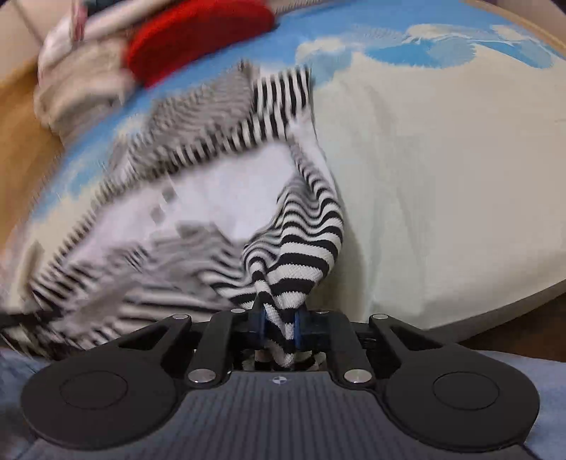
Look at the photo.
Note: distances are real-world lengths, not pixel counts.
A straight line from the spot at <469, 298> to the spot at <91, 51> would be 135.6 centimetres long.
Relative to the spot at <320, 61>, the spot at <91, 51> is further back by 18.6 centimetres.
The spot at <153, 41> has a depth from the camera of 67.7 centimetres.
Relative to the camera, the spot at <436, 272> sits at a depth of 20.2 centimetres.
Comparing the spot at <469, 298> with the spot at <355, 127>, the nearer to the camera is the spot at <469, 298>.
